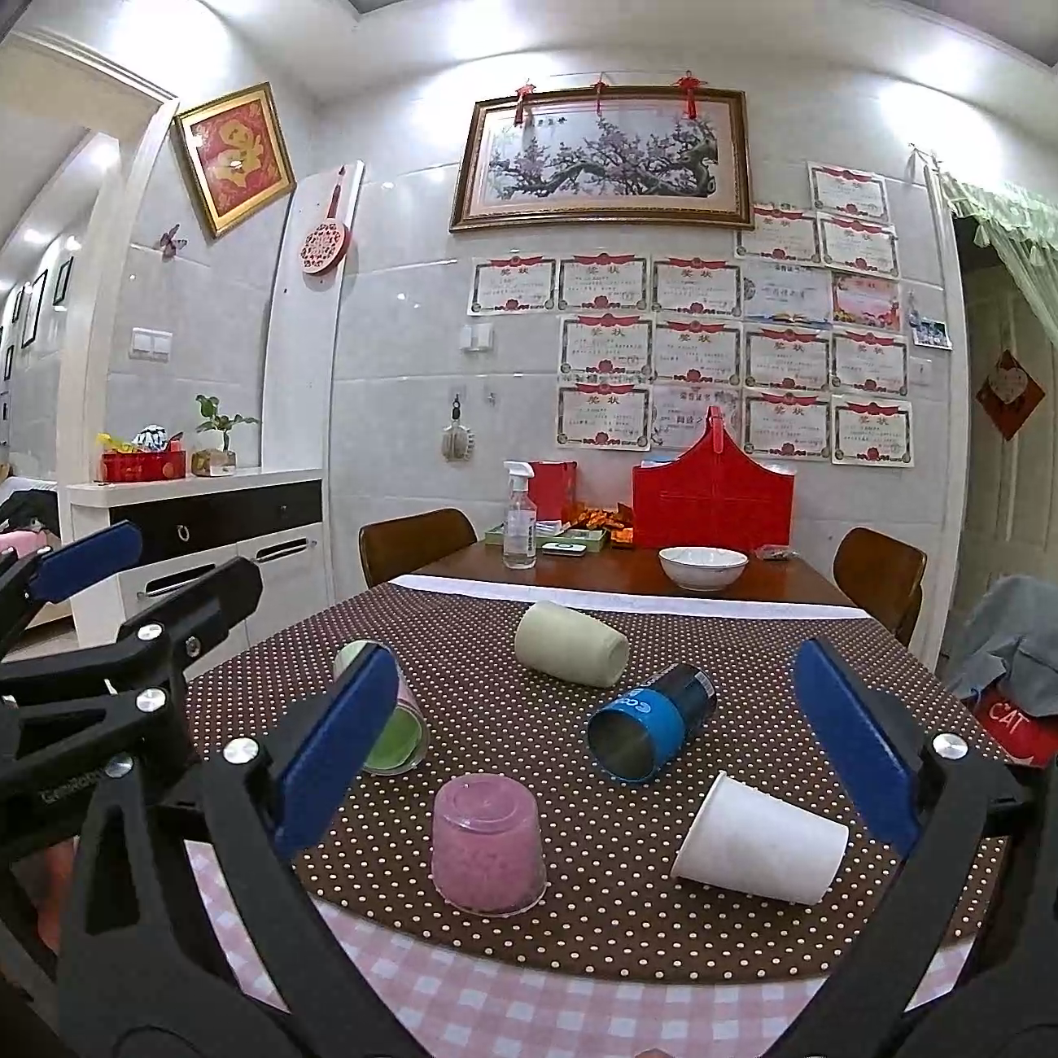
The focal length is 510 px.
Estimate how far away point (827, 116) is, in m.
1.231
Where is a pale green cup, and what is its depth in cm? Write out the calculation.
Pixel: (570, 644)
Opposite edges: (517, 627), (626, 666)
Apparent size = √((626 - 517)² + (666 - 627)²) = 116 px
Real size ≈ 12.2 cm
Distance = focal length × real size / apparent size = 510 × 12.2 / 116 = 53.6 cm
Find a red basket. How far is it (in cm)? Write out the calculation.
Pixel: (713, 499)
Opposite edges: (632, 475), (793, 482)
Apparent size = √((793 - 632)² + (482 - 475)²) = 161 px
Real size ≈ 41.4 cm
Distance = focal length × real size / apparent size = 510 × 41.4 / 161 = 131.1 cm
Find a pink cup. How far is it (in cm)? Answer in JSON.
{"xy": [488, 854], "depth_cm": 20.4}
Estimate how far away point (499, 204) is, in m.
1.426
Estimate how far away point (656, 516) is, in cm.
127.4
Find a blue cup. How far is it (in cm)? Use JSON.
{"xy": [652, 723], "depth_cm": 34.1}
